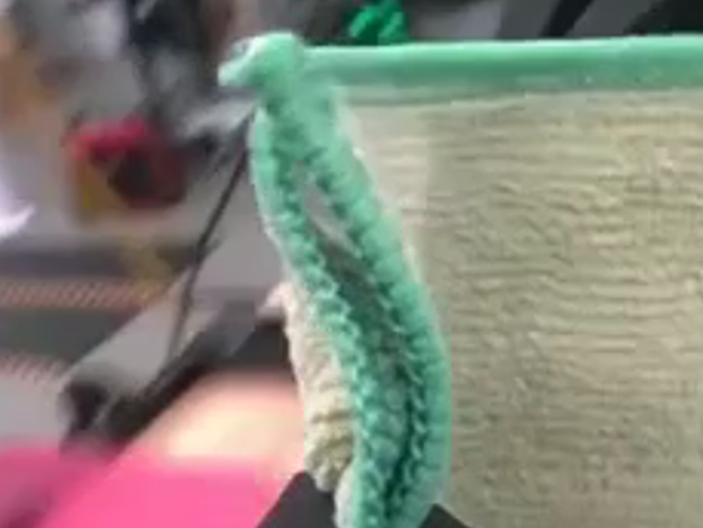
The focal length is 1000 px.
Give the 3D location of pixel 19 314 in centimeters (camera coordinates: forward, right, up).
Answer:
(351.4, -120.7, -18.3)

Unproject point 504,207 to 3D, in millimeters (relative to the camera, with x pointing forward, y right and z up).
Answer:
(107, 16, 6)

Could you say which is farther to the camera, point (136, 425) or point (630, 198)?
point (136, 425)

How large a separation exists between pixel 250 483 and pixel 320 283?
43.6 cm

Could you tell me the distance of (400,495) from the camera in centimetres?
8.8

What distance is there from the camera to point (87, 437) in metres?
0.723

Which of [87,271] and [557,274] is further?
[87,271]

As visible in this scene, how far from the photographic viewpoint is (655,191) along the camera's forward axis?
0.108m

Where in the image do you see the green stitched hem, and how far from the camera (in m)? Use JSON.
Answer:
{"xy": [354, 376], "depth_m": 0.090}

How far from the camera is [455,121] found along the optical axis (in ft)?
0.344

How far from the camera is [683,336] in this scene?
0.111 m

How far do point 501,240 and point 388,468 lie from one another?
0.102 feet

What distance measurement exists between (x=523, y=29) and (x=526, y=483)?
0.303 feet

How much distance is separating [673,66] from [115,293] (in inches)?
138.40

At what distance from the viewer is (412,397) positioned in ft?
0.292

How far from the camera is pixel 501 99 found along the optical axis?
0.341 feet

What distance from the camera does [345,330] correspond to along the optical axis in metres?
0.089
